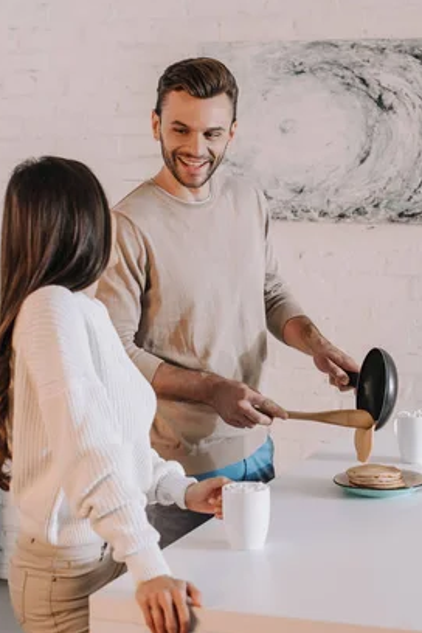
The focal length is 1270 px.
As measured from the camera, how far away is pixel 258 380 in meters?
3.09

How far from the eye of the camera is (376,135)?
4.13m

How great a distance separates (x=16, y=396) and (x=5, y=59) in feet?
9.20

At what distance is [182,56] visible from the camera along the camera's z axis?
437 cm

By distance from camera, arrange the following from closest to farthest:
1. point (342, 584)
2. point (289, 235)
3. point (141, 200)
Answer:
point (342, 584)
point (141, 200)
point (289, 235)

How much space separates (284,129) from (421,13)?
1.94ft

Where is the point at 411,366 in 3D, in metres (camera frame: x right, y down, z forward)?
(0.66, 0.17, 4.19)

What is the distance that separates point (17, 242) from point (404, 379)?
2.32 metres

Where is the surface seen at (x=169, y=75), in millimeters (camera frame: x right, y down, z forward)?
(-97, -567, 2966)

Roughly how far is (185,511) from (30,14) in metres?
2.37

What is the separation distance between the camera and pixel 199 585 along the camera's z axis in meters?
2.03

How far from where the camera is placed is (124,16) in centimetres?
442

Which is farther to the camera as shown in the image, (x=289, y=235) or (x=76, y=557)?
(x=289, y=235)

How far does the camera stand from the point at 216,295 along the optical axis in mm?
2983

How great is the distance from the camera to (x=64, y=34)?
454 centimetres

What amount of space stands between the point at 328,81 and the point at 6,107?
124 cm

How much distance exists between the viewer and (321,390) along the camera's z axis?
435cm

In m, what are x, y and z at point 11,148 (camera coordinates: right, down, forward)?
(-0.73, -0.62, 4.66)

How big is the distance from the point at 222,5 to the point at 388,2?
579 millimetres

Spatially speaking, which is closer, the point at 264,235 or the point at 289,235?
the point at 264,235

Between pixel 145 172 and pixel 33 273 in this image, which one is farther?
pixel 145 172

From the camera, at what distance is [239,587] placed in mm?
2010

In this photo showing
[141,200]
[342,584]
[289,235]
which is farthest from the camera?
[289,235]
